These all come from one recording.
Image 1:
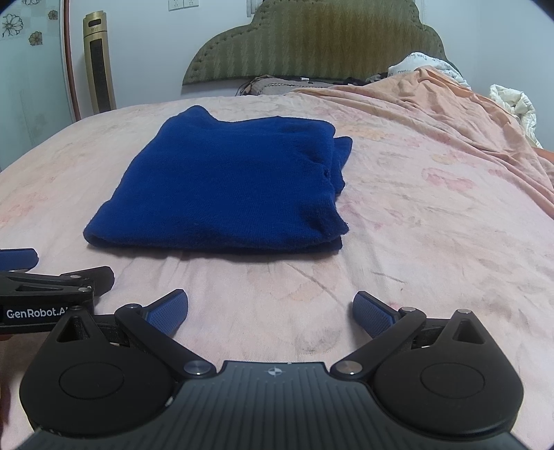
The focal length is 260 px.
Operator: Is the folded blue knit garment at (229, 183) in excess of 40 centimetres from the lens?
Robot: no
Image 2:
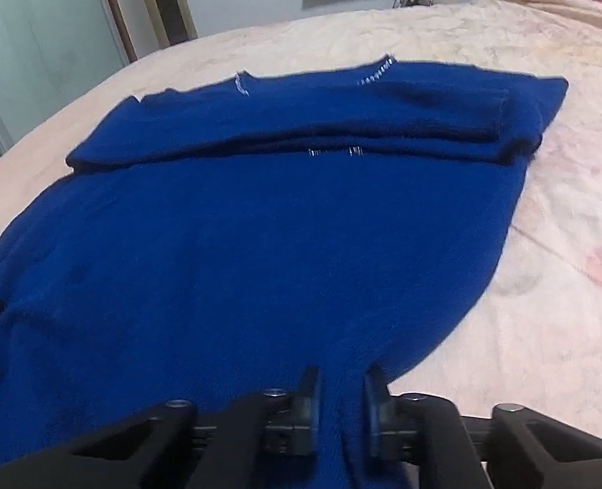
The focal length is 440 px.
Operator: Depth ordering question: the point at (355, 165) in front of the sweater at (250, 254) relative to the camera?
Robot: no
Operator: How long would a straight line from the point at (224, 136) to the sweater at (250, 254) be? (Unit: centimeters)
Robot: around 15.0 centimetres
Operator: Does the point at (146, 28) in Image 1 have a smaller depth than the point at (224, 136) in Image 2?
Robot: no
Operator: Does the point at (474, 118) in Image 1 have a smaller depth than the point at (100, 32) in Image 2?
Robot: yes
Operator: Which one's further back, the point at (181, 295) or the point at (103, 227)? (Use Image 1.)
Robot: the point at (103, 227)
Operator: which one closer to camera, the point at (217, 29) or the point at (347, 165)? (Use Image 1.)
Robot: the point at (347, 165)
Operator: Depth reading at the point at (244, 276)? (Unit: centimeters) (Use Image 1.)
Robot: around 16.8 centimetres
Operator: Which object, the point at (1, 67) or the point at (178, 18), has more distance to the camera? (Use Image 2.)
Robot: the point at (178, 18)
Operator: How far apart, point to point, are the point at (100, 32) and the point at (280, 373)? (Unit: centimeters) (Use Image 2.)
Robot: around 172.2 centimetres
